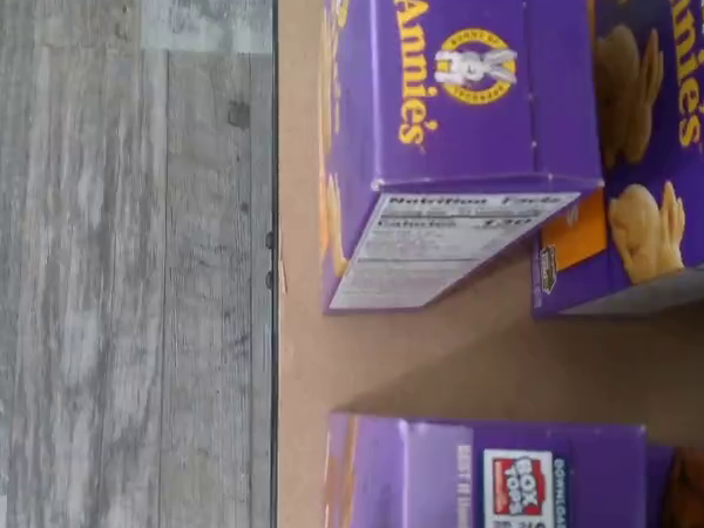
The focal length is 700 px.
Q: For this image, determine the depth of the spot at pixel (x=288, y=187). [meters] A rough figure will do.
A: 0.34
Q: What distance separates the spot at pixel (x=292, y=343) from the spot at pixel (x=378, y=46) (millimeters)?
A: 206
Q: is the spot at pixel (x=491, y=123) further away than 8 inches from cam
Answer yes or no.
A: no
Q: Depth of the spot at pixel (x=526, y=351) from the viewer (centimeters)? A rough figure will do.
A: 34
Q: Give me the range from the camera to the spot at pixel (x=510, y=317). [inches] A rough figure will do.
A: 13
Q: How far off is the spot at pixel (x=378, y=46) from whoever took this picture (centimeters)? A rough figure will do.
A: 14
